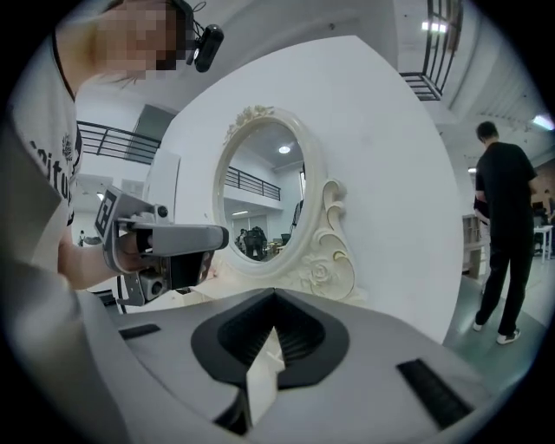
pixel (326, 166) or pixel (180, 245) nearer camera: pixel (180, 245)
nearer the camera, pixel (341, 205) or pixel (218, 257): pixel (341, 205)
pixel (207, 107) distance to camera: 87.8 centimetres
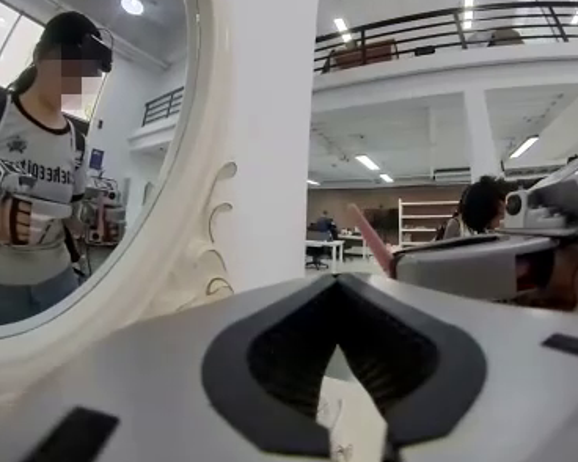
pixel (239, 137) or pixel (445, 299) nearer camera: pixel (445, 299)
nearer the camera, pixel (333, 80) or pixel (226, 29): pixel (226, 29)
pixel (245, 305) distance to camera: 9.1 centimetres
